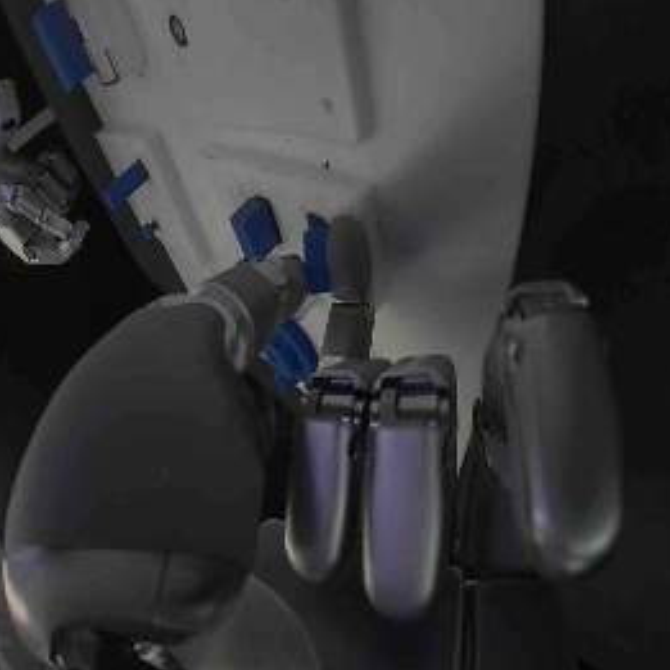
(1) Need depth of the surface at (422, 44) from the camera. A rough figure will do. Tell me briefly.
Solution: 8 centimeters or so.
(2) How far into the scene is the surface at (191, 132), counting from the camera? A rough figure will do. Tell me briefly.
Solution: Close to 18 centimeters.
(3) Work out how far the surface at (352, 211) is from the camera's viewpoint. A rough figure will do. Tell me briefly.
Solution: About 12 centimeters.
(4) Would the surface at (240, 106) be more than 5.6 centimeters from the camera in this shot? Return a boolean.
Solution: True
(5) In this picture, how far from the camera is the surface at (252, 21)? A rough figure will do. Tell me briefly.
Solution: Approximately 9 centimeters.
